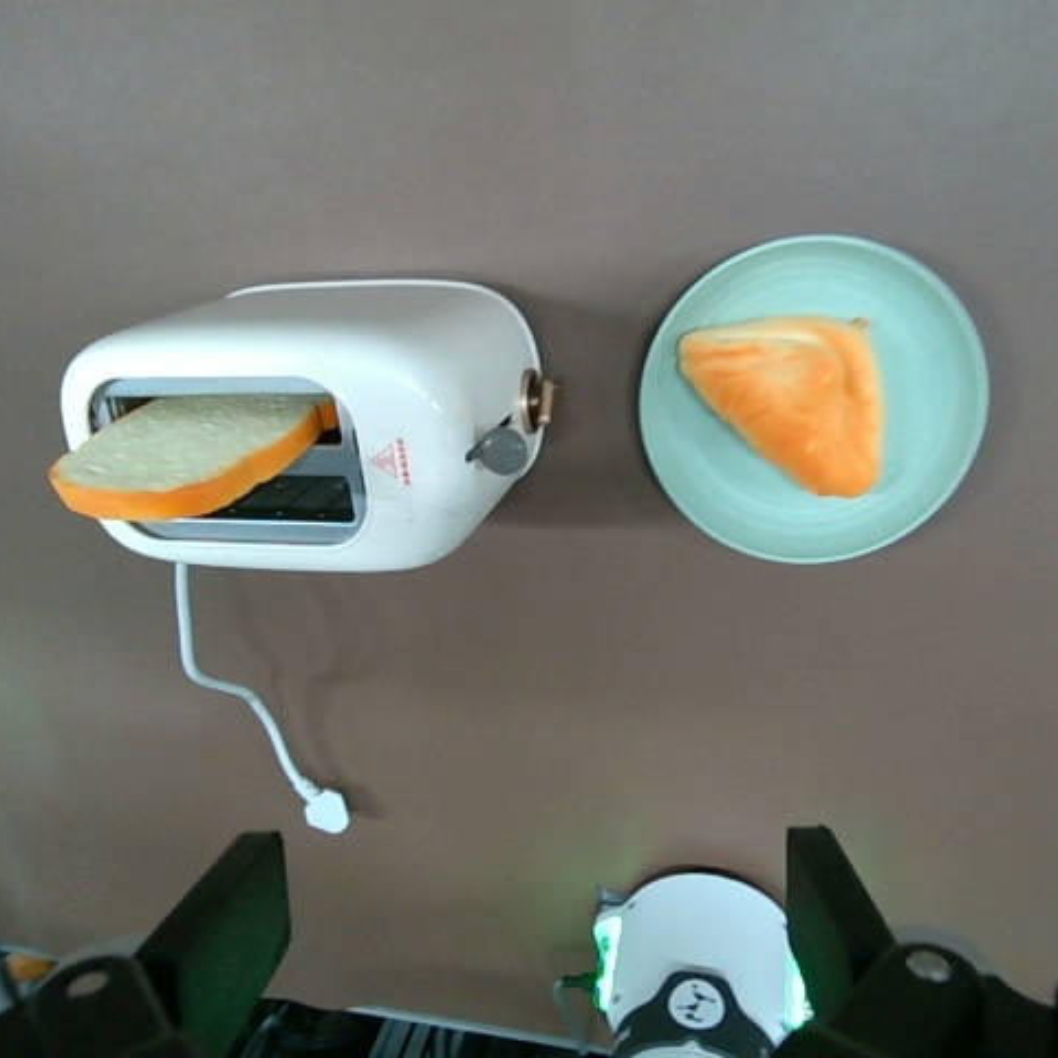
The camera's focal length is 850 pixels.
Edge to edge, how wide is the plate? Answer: about 20.2cm
